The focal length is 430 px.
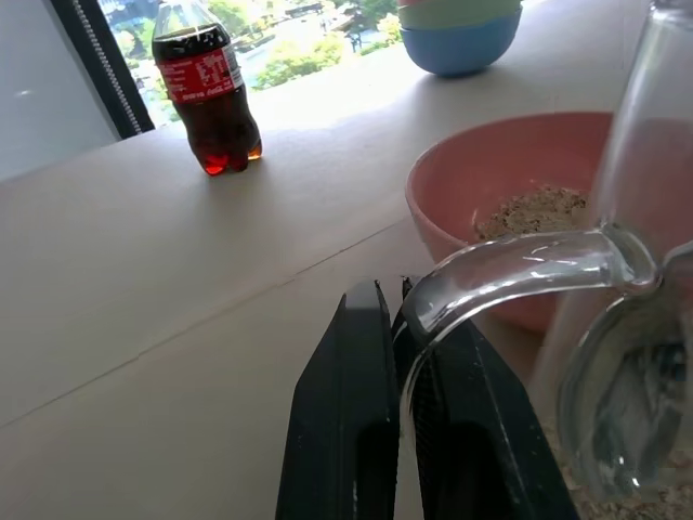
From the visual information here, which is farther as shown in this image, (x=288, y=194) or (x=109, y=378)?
(x=288, y=194)

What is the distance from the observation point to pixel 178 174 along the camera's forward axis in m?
0.40

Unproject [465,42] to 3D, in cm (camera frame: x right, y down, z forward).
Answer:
(11.8, -22.4, 43.2)

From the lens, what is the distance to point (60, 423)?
18.8 centimetres

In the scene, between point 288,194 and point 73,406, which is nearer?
point 73,406

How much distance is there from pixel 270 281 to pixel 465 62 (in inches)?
13.62

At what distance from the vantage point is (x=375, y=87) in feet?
1.59

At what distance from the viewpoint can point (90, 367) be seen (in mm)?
213

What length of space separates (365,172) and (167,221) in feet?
0.52

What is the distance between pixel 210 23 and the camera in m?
0.32

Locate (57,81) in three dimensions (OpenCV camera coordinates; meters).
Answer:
(-0.441, -0.271, 0.632)

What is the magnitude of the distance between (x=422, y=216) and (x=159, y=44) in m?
0.26

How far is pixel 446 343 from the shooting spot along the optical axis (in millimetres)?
71

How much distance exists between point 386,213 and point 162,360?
157 mm

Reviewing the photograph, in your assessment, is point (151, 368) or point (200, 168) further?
point (200, 168)

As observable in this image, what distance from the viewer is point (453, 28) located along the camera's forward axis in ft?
1.38

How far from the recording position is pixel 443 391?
0.06 m

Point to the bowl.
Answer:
(509, 183)
